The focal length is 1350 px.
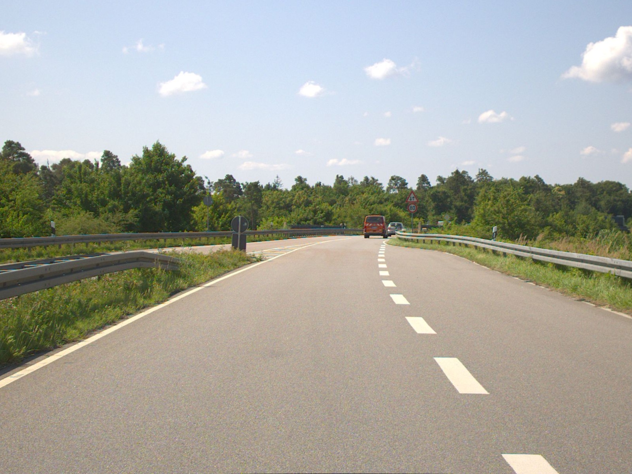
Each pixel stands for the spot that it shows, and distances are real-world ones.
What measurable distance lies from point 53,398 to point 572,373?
5.22 m

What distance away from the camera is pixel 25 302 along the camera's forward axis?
17000mm

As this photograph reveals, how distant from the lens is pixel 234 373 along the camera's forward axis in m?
13.0

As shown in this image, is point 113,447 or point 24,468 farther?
point 113,447

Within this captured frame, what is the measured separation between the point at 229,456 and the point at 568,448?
7.40 ft

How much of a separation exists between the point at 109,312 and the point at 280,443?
9.93 m

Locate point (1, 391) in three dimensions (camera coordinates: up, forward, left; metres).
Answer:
(-1.30, 11.51, 2.67)

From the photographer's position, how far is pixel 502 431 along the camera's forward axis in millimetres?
9740

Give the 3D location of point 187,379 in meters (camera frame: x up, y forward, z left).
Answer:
(-1.31, 12.51, 1.19)

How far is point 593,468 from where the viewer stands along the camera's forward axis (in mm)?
8313

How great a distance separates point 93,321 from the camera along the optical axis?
56.5 ft

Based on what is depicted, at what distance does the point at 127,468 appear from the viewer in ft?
26.9

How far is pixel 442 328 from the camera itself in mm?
18503

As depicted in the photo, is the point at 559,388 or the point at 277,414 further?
the point at 559,388

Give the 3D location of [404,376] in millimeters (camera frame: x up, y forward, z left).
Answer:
(-1321, 12903, -843)

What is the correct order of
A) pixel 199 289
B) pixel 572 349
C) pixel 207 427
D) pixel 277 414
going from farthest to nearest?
1. pixel 199 289
2. pixel 572 349
3. pixel 277 414
4. pixel 207 427

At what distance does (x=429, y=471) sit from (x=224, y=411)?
9.14 feet

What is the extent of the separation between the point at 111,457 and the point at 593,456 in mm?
3083

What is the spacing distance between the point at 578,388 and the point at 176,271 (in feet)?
58.3

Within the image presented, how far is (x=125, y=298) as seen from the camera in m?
21.0

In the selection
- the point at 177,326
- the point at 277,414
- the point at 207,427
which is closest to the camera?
the point at 207,427

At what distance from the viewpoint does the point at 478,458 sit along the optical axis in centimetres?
855
